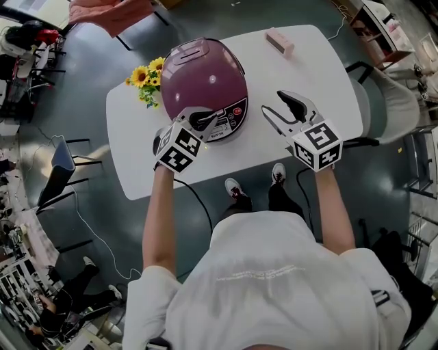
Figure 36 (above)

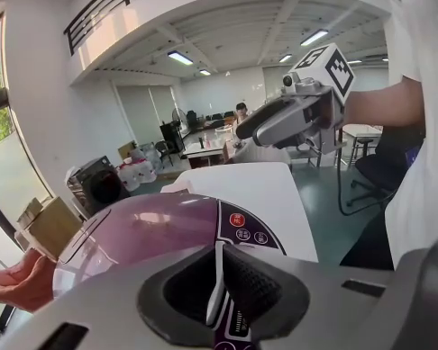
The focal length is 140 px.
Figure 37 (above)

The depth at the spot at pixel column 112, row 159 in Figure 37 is 2.65 m.
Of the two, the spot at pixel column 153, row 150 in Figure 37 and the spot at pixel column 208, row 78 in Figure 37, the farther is the spot at pixel column 208, row 78 in Figure 37.
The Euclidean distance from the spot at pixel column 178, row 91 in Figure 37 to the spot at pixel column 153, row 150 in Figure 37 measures 3.54 m.
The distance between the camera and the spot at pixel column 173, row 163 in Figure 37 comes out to 3.94 m.
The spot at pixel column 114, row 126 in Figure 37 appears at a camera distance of 2.68 m.
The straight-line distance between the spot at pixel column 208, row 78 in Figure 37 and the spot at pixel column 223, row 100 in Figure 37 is 1.10 m.
